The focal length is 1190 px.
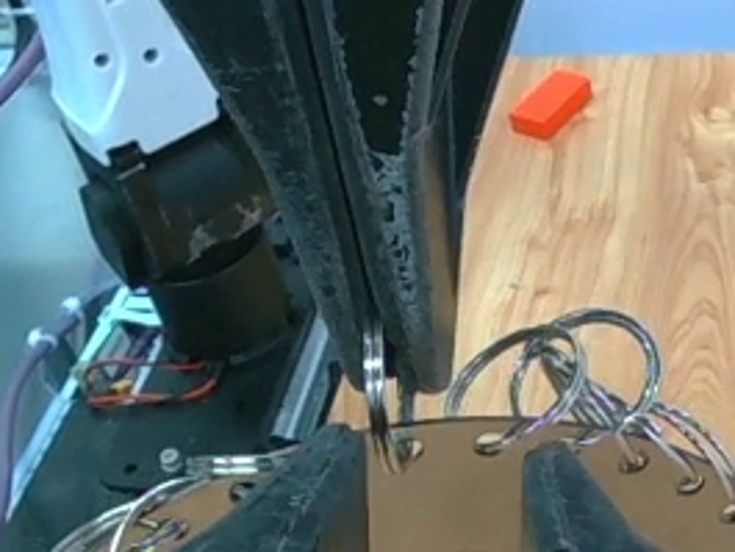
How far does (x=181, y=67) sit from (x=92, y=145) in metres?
0.046

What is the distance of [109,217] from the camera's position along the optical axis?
19.92 inches

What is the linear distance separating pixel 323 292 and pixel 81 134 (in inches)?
14.05

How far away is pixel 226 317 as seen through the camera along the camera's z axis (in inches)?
22.21

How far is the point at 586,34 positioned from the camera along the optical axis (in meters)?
0.783

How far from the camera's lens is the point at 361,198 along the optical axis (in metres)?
0.138

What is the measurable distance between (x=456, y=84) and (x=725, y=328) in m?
0.413

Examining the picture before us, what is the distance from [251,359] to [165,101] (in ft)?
0.493

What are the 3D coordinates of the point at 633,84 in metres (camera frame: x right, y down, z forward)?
(0.162, -0.115, 0.708)

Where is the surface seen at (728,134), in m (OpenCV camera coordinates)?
(0.202, -0.079, 0.651)

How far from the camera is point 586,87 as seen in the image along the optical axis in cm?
70.1

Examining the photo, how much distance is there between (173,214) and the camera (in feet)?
1.645

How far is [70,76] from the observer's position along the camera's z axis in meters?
0.467

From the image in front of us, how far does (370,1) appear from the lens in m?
0.122

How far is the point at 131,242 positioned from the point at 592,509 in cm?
41.5

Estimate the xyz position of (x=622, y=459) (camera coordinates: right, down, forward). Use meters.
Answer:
(0.036, 0.026, 0.163)

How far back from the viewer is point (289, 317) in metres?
0.593
